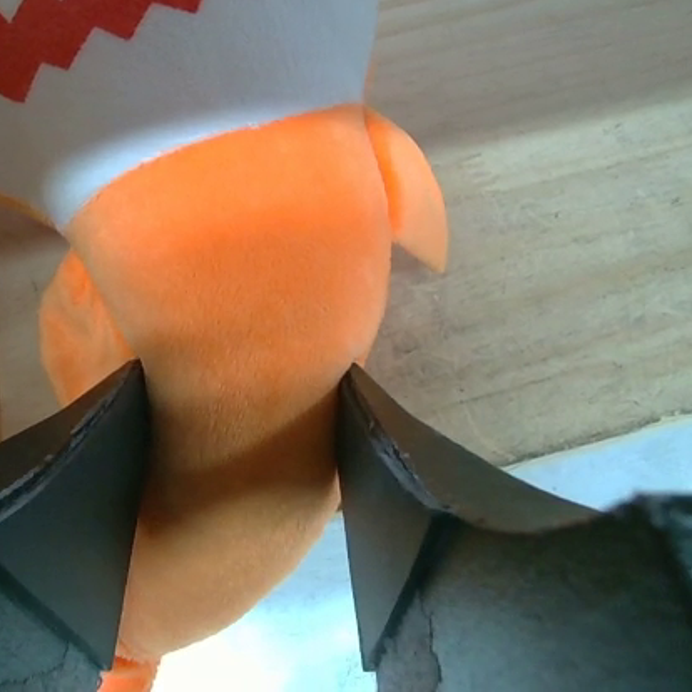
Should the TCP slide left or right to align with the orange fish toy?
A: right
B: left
B
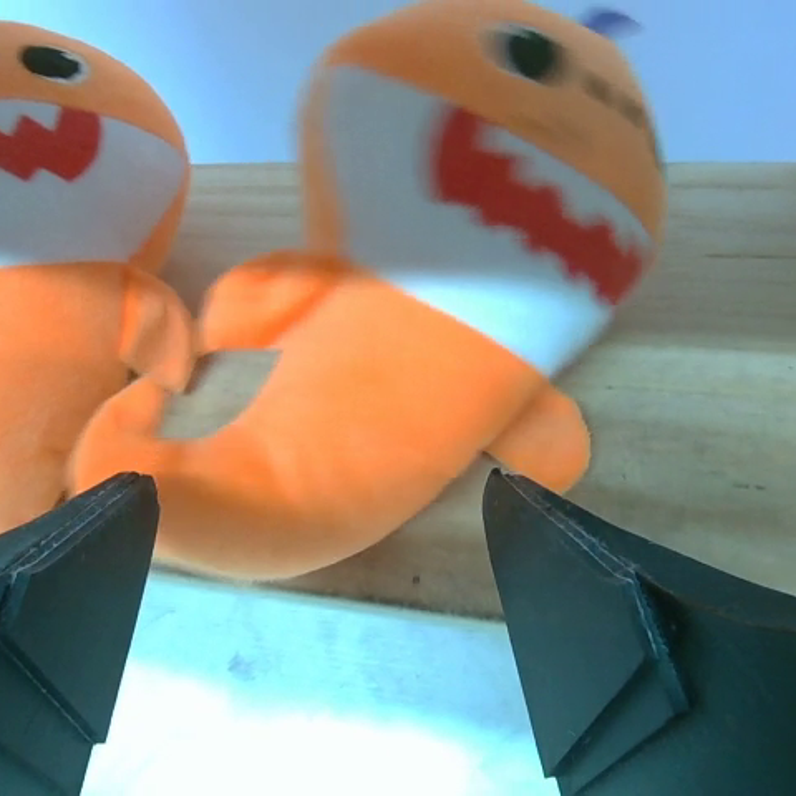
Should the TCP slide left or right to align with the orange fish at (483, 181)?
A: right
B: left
A
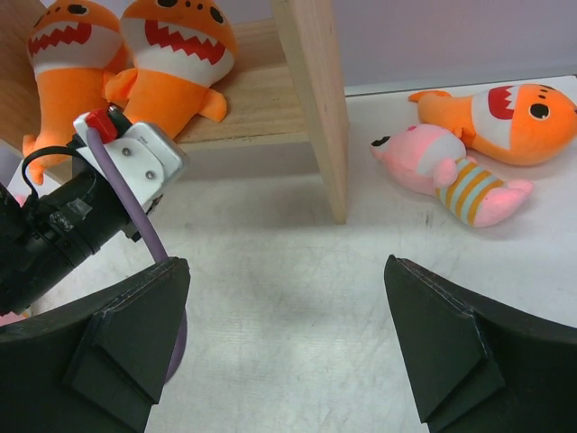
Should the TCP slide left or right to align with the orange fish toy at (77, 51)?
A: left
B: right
A
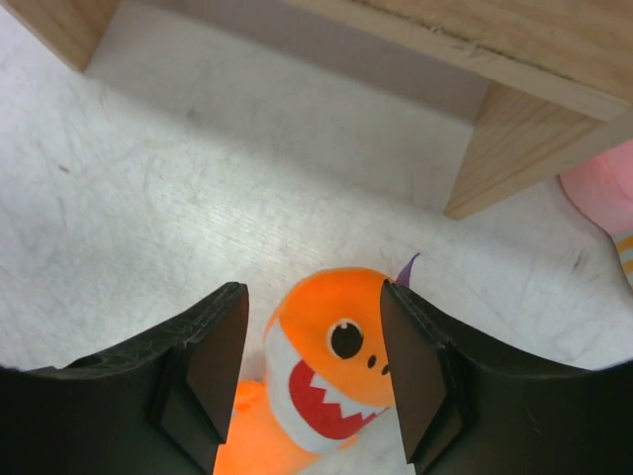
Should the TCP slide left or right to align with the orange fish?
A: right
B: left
A
